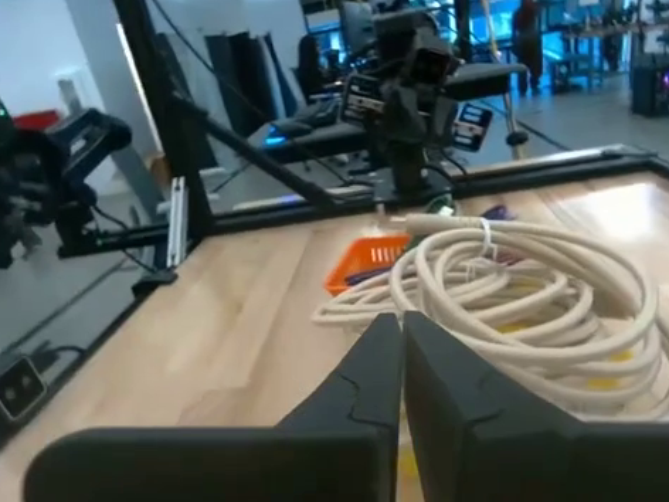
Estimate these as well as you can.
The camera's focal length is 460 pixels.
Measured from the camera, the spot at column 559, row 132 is 450 centimetres away.
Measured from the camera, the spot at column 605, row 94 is 522 centimetres away.
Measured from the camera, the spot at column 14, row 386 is 41 centimetres away.
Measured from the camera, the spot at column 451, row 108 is 53 centimetres away.
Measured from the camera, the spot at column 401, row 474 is 27 centimetres away.
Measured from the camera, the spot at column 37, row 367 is 44 centimetres away.
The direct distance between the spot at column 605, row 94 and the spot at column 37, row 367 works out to 622 centimetres.
